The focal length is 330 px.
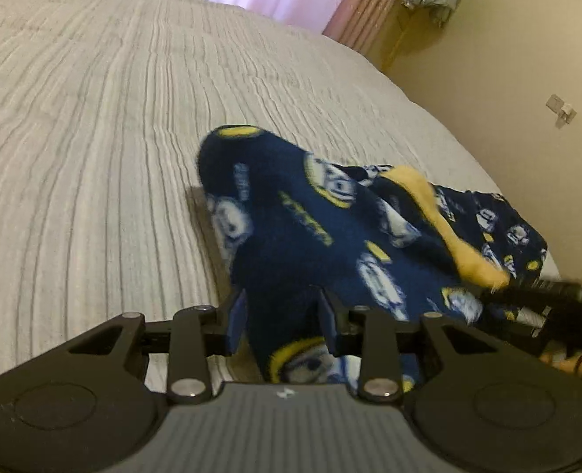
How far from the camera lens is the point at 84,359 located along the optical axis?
0.205 feet

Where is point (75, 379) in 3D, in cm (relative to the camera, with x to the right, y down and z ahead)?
(-4.6, 3.2, 5.5)

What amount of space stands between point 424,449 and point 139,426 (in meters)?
0.050

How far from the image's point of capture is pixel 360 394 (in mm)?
62

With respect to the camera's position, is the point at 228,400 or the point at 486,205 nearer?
the point at 228,400

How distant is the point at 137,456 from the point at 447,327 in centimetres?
8.7

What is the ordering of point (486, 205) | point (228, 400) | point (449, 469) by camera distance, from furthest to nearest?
point (486, 205) → point (228, 400) → point (449, 469)

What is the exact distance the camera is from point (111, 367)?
0.204ft

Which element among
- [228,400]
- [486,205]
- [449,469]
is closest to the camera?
[449,469]

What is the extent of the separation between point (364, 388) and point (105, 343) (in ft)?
0.226

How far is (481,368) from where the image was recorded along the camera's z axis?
6.2cm

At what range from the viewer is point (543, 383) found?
0.054 m

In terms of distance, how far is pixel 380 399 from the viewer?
6.0 centimetres

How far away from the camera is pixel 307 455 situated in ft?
0.149

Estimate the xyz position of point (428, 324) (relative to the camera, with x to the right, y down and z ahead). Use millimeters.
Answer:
(41, 27, 90)

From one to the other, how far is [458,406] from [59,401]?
79mm

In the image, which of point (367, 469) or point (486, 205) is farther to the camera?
point (486, 205)

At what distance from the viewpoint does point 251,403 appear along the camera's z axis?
2.34 inches

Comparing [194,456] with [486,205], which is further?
[486,205]

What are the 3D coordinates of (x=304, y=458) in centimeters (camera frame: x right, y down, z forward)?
(0.2, 3.6, 4.5)

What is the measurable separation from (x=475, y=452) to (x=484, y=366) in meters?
0.025

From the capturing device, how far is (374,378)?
6.7 centimetres

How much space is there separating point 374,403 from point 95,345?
72 mm
